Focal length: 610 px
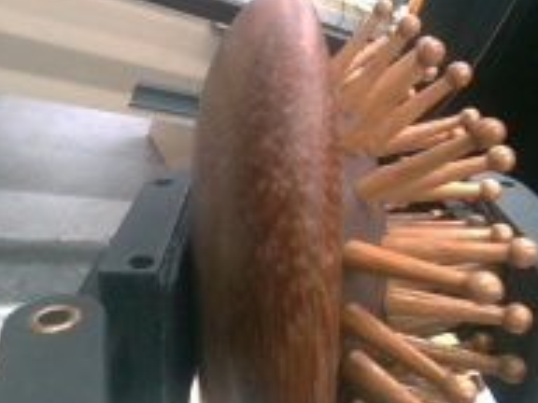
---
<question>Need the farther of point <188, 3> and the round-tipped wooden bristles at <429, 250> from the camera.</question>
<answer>Point <188, 3>.</answer>
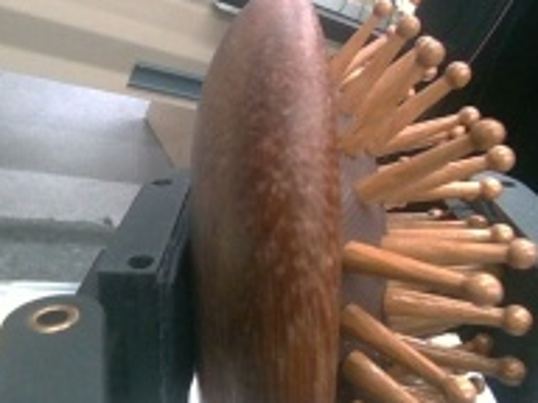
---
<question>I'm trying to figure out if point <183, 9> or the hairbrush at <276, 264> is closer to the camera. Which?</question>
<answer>The hairbrush at <276, 264>.</answer>
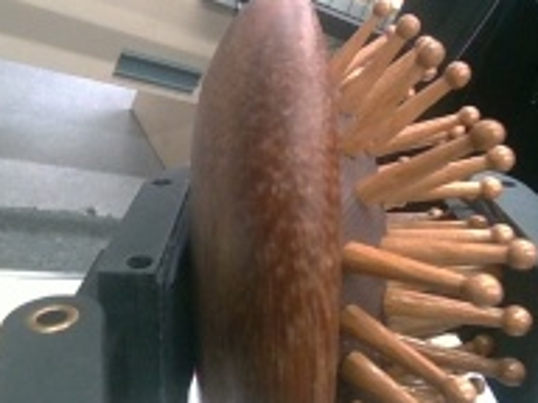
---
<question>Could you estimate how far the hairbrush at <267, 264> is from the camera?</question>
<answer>7.2 centimetres.</answer>
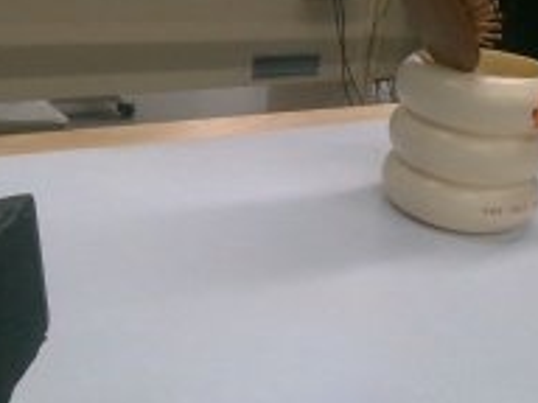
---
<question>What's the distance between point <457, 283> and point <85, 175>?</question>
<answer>25.0 centimetres.</answer>
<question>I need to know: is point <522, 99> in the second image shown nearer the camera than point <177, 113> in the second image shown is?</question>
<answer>Yes.</answer>
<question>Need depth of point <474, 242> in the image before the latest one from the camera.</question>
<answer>9.4 centimetres.</answer>
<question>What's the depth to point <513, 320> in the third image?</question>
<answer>8.4 centimetres.</answer>
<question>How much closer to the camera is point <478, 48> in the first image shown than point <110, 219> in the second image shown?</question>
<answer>27.0 centimetres.</answer>
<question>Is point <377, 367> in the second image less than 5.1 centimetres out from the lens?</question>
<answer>No.</answer>
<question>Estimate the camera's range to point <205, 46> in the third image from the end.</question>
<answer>142.2 centimetres.</answer>
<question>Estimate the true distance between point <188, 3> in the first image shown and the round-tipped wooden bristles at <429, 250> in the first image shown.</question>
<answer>93.7 centimetres.</answer>
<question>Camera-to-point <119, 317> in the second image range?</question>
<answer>8.2 centimetres.</answer>
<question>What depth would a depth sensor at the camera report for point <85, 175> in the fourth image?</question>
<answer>41.4 centimetres.</answer>
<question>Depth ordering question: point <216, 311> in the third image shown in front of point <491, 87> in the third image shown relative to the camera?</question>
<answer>Yes.</answer>
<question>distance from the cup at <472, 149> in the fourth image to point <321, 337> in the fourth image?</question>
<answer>15.0 centimetres.</answer>
